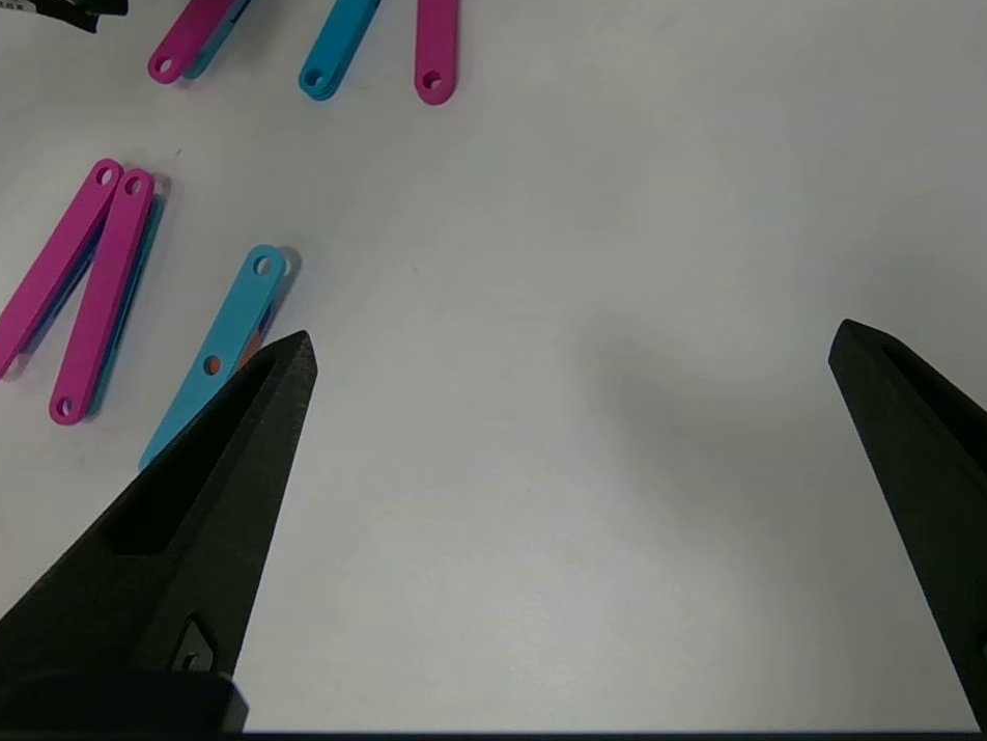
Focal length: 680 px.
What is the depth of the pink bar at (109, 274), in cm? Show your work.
Actual size ~ 12.8 cm
Endpoints: (64, 424), (142, 170)
Apparent size = sqrt((142 - 64)**2 + (424 - 170)**2) = 266 px
Distance = focal length * actual size / apparent size = 680 * 12.8 / 266 = 32.7 cm
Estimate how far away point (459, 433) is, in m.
0.277
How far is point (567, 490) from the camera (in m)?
0.262
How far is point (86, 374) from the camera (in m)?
0.318
